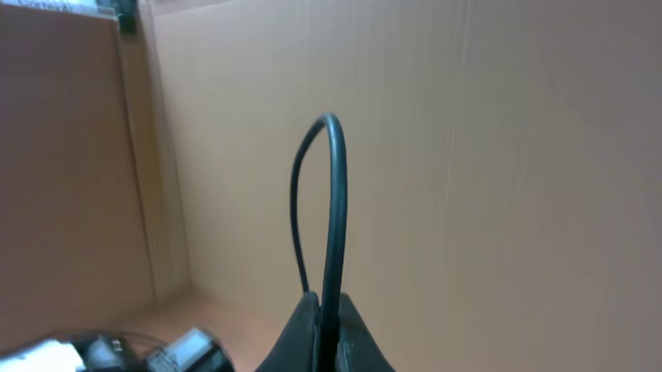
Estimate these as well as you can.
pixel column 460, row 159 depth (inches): 18.5
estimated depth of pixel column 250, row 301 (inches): 33.9
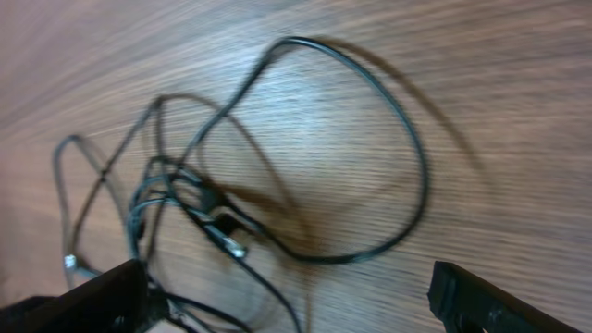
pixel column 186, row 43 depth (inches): 7.4
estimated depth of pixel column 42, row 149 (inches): 14.2
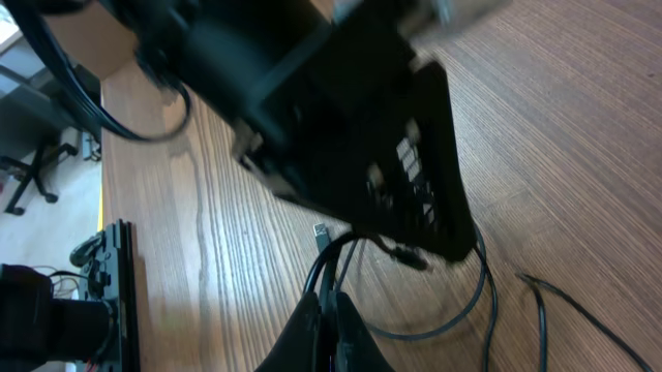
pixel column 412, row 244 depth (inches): 5.0
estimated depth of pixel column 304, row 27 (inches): 4.3
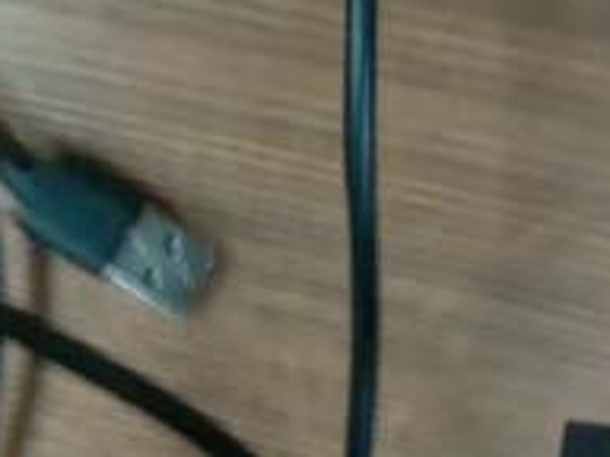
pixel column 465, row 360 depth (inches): 6.5
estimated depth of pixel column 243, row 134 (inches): 6.4
